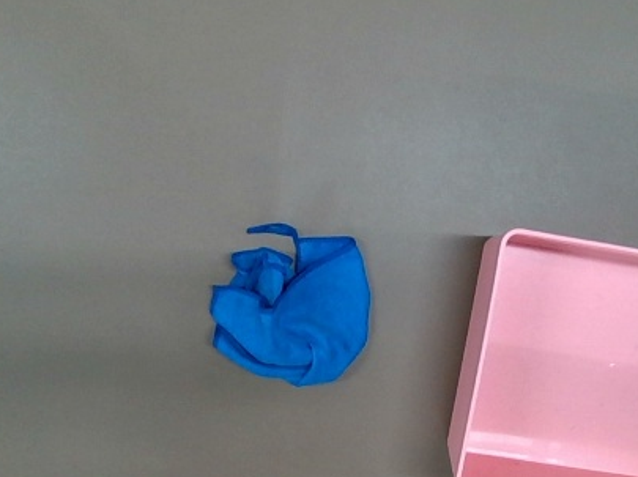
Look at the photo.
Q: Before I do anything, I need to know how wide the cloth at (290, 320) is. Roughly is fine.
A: 15 centimeters
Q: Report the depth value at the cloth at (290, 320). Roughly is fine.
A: 57 centimeters
